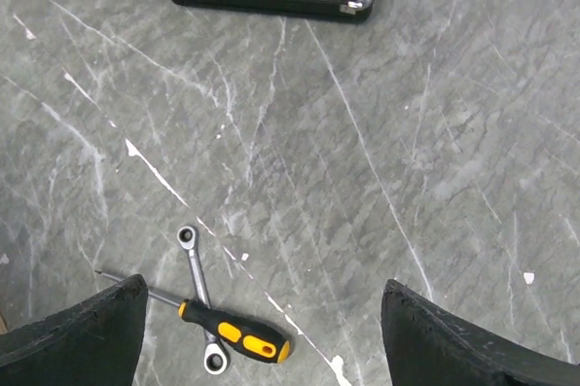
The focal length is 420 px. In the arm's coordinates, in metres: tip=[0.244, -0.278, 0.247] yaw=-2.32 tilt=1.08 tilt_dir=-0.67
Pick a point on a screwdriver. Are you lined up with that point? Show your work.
Screwdriver: pixel (252, 337)
Where the gripper would land if lowered straight down: (313, 305)
Offset right in the picture ≈ -0.049 m
Offset up in the picture ≈ -0.028 m
Picture right, in the arm's axes = (cos(yaw), sin(yaw)) = (cos(-2.32), sin(-2.32)) = (-0.681, -0.732)
Picture up, in the arm's axes = (-sin(yaw), cos(yaw)) = (0.732, -0.681)
Move = offset right × picture right + offset up × picture up = -0.049 × (-0.681, -0.732) + (-0.028) × (0.732, -0.681) = (0.013, 0.055) m
New position = tip + move = (0.244, -0.278) + (0.013, 0.055) = (0.257, -0.223) m
Length of the move = √(0.013² + 0.055²) = 0.057 m
Lined up (within 0.02 m)? 0.057 ≥ 0.02, so no
